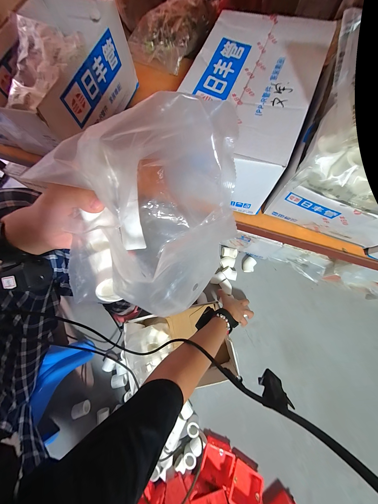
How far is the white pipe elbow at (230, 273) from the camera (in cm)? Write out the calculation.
Endpoints: (222, 272), (237, 272)
Physical span ≈ 5.4 cm
Span in the image = 237 − 222 = 15 px
Focal length ≈ 170 px
Distance from the camera = focal length × physical span / span in the image = 170 × 5.4 / 15 = 61.2 cm
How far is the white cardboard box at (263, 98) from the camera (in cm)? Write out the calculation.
Endpoints: (301, 17), (234, 210)
Physical span ≈ 39.4 cm
Span in the image = √((301 − 234)² + (210 − 17)²) = 204 px
Distance from the camera = focal length × physical span / span in the image = 170 × 39.4 / 204 = 32.8 cm
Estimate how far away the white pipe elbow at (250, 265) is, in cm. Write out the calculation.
Endpoints: (249, 256), (249, 272)
Physical span ≈ 6.1 cm
Span in the image = 272 − 256 = 16 px
Distance from the camera = focal length × physical span / span in the image = 170 × 6.1 / 16 = 64.8 cm
